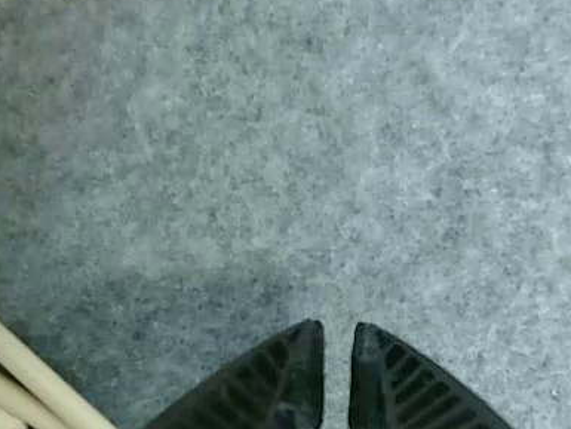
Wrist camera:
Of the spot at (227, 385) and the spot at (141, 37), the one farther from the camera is the spot at (141, 37).
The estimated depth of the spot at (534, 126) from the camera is 14.6 cm.
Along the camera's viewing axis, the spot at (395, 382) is 10.6 cm out.
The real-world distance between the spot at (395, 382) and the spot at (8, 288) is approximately 9.1 cm.
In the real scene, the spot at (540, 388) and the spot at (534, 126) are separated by 5.8 cm, point to point.
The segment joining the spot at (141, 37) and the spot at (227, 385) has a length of 8.7 cm.
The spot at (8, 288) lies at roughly 15.4 cm from the camera.
